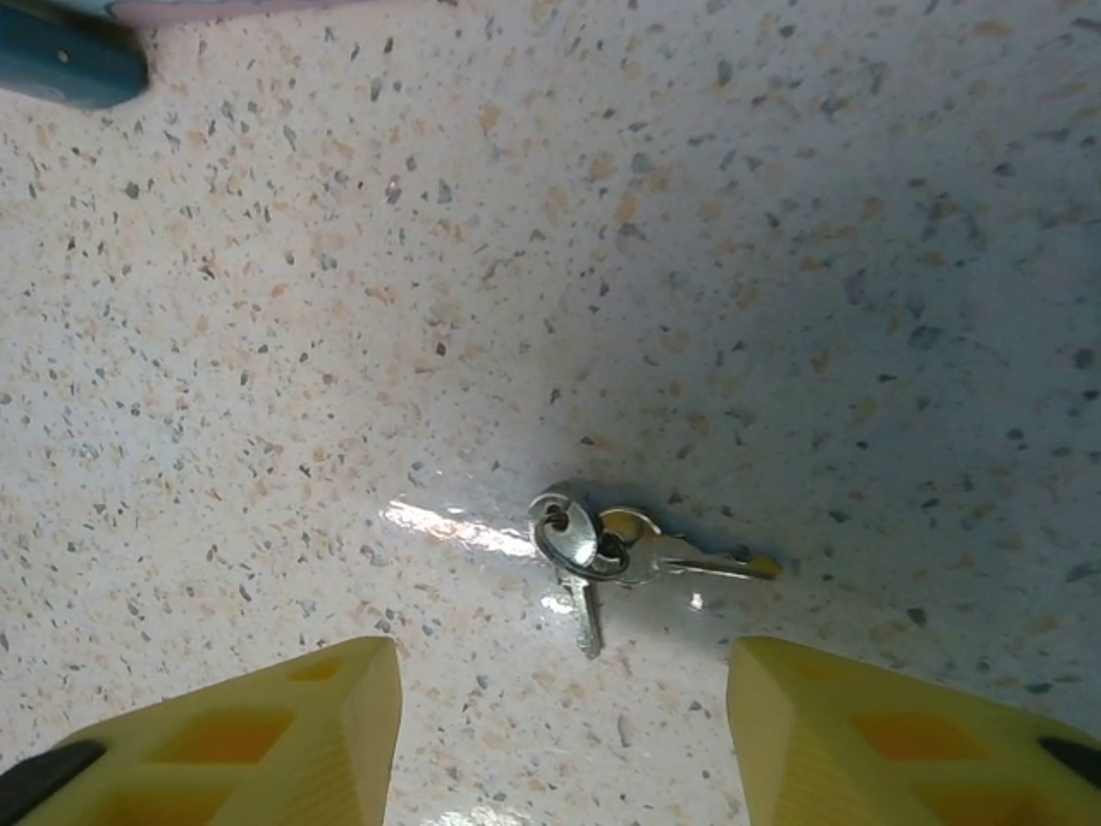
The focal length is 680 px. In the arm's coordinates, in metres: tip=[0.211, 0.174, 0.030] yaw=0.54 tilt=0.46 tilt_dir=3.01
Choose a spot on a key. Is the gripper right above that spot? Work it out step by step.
Key: pixel (594, 548)
Going straight down, the gripper lands at: (610, 603)
Gap right in the image ≈ -0.002 m
Gap up in the image ≈ 0.010 m
Image right, in the arm's axes = (cos(yaw), sin(yaw)) = (cos(0.54), sin(0.54)) = (0.858, 0.514)
Image up, in the arm's axes = (-sin(yaw), cos(yaw)) = (-0.514, 0.858)
Move = gap right · image right + gap up · image up = -0.002 · (0.858, 0.514) + 0.010 · (-0.514, 0.858) = (-0.007, 0.008) m
Target = tip + move = (0.211, 0.174) + (-0.007, 0.008) = (0.204, 0.182) m
Length of the move = √((-0.007)² + 0.008²) = 0.011 m
Lined up (within 0.02 m)? 0.011 < 0.02, so yes
